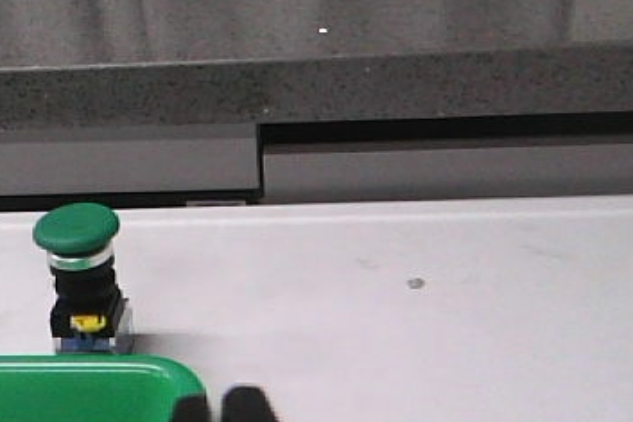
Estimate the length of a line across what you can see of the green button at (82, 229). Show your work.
True size ~ 3.6 cm
Edges: (34, 229), (117, 229)
Size in the image = 117 - 34 = 83 px
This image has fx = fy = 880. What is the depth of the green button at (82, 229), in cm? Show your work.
Depth = focal length * true size / size in the image = 880 * 3.6 / 83 = 38.2 cm
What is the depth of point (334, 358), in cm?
41.5
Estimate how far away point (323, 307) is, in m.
0.452
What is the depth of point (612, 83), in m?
0.487
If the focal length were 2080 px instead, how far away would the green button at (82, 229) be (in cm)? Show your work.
Depth = focal length * true size / size in the image = 2080 * 3.6 / 83 = 90.2 cm
